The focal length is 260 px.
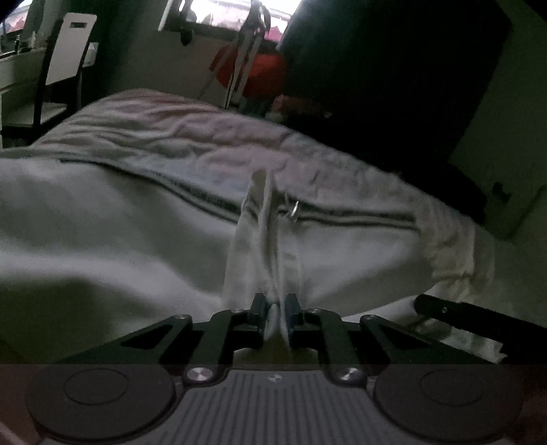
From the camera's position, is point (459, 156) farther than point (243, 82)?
Yes

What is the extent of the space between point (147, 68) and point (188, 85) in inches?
12.99

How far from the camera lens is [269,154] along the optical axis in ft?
1.69

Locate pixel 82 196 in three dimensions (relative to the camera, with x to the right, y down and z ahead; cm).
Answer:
(-17.0, -3.9, 17.5)

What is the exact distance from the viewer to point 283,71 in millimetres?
1117

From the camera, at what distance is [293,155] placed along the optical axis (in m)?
0.57

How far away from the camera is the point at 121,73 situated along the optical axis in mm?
1211

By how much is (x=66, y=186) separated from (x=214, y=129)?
373 millimetres

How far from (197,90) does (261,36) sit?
2.081 ft

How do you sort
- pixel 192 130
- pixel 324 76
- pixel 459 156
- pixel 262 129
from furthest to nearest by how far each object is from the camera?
1. pixel 459 156
2. pixel 324 76
3. pixel 262 129
4. pixel 192 130

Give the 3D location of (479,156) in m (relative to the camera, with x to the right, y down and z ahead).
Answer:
(1.553, -0.645, 1.434)

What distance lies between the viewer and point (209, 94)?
4.238ft

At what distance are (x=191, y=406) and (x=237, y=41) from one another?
50.88 inches

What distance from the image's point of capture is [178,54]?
1213mm

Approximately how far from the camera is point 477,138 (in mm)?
1446

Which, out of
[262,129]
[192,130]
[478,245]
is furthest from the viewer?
[478,245]

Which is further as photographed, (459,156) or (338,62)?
(459,156)

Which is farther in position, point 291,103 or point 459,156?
point 459,156

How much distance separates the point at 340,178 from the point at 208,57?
131.5cm

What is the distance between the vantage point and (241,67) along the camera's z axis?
0.99 metres

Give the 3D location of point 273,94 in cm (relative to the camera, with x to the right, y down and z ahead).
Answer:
(-1.7, -77.4, 120.3)

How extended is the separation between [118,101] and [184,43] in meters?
1.16

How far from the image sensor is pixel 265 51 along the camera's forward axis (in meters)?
1.05
